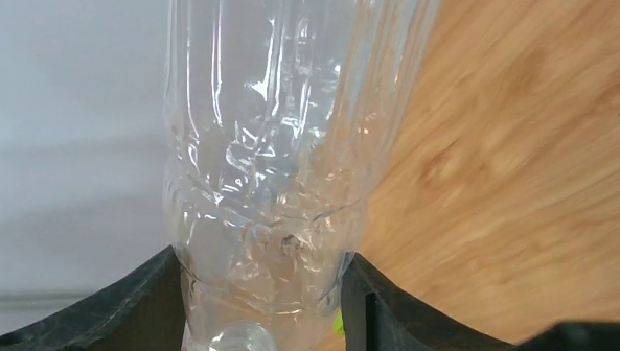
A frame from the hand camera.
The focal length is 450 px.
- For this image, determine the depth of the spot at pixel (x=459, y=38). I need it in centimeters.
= 42.1
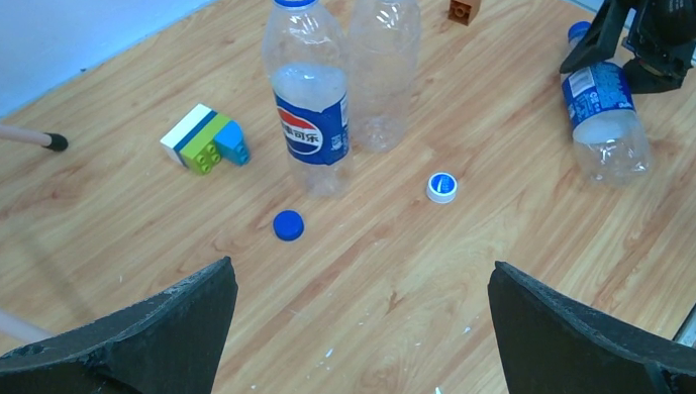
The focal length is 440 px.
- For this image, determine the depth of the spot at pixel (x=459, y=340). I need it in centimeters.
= 38.0
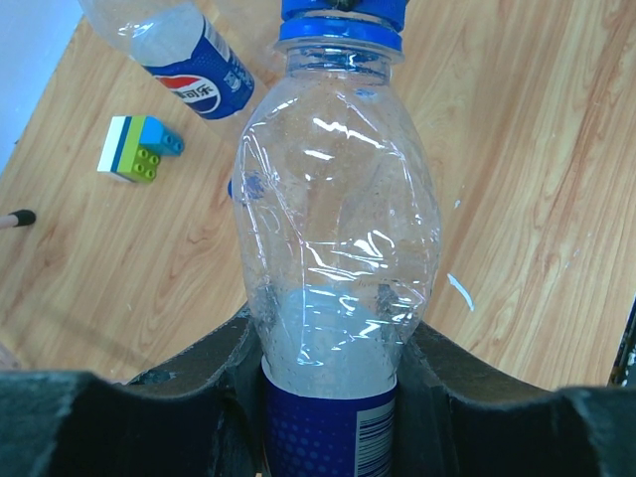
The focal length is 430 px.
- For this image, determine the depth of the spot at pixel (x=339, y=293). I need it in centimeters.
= 9.2
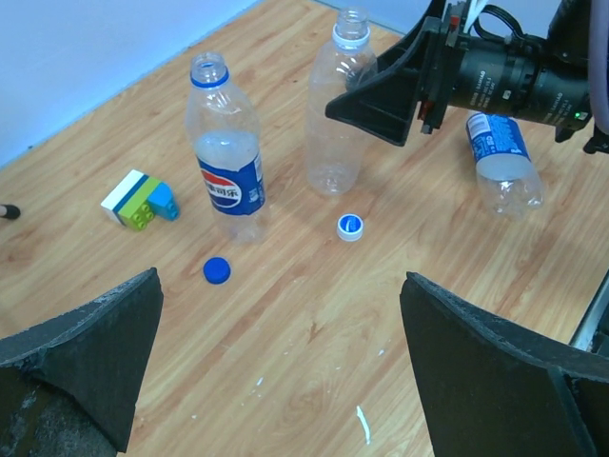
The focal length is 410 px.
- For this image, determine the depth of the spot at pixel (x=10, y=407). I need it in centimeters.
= 6.3
